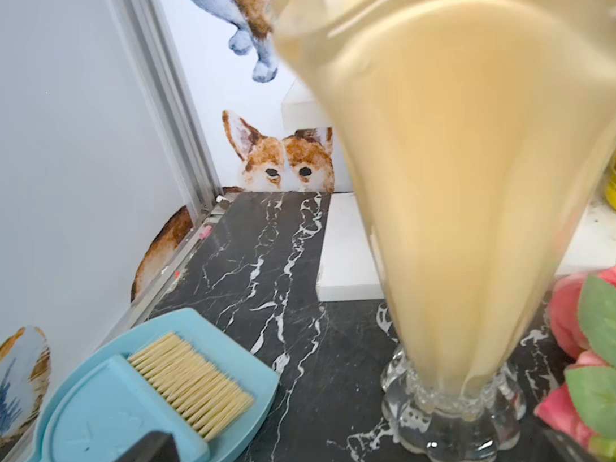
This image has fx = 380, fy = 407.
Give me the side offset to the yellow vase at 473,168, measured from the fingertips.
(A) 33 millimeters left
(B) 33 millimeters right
B

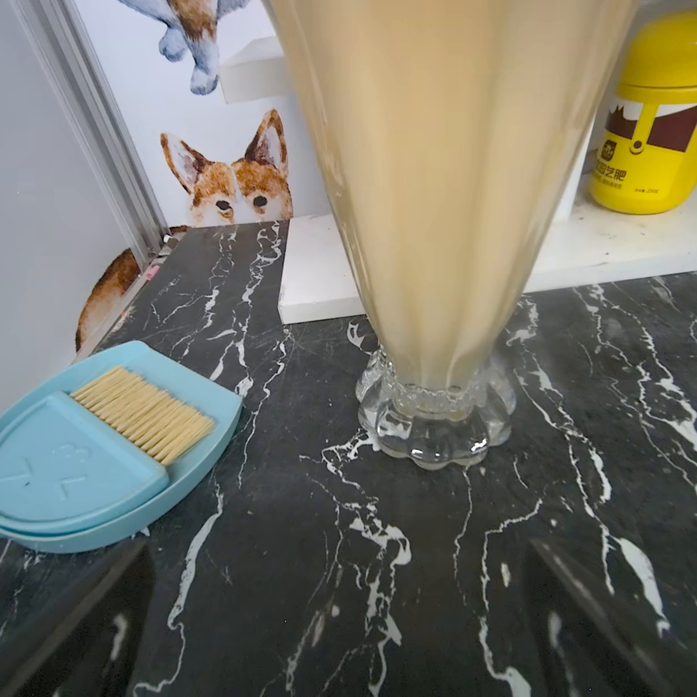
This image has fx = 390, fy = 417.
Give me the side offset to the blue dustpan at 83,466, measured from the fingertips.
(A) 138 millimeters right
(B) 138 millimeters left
B

